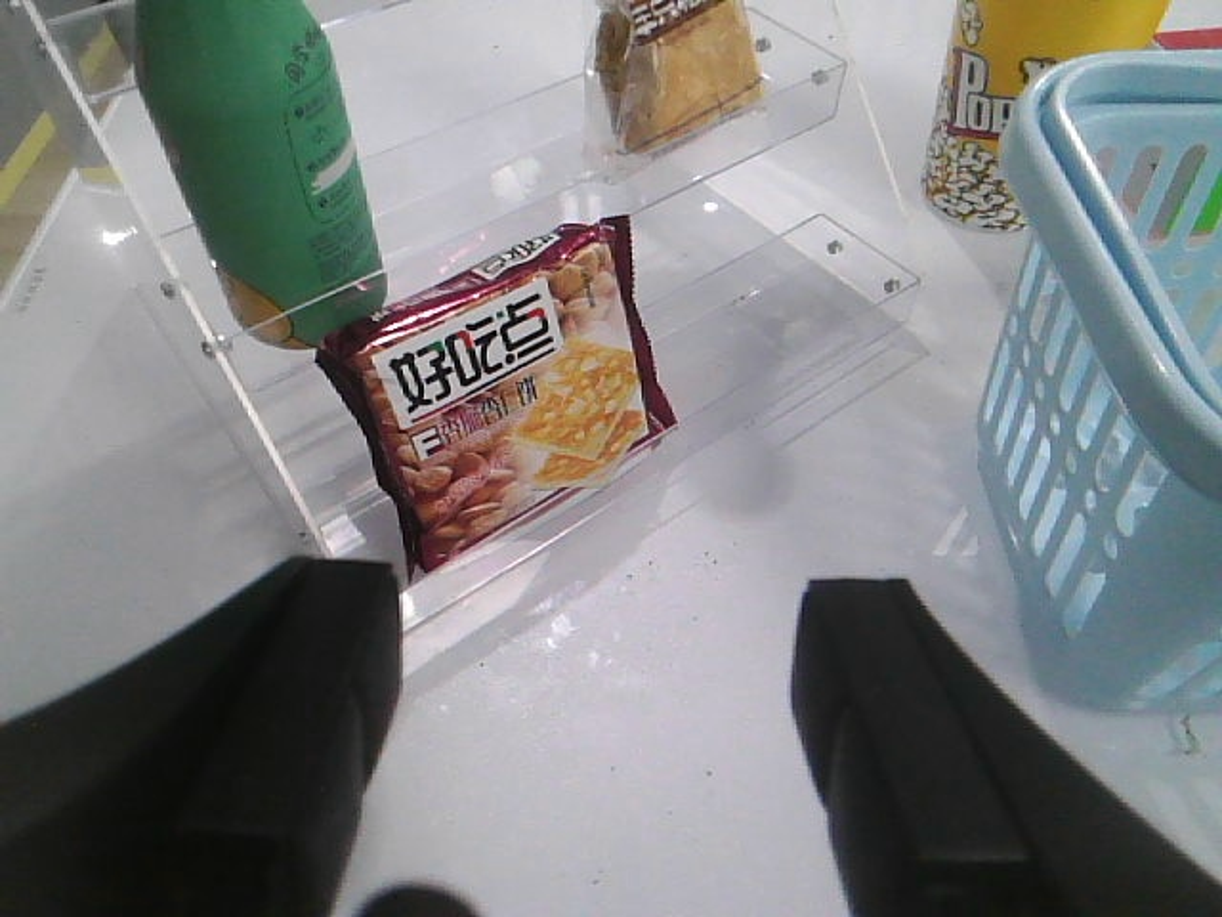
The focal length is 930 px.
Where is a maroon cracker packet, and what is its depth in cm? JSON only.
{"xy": [503, 390], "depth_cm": 39.4}
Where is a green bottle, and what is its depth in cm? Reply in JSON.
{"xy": [235, 75], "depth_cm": 30.6}
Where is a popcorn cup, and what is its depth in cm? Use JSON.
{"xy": [1003, 39], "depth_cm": 50.9}
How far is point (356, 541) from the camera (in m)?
0.45
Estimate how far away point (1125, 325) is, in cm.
28.0
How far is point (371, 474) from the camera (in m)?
0.48
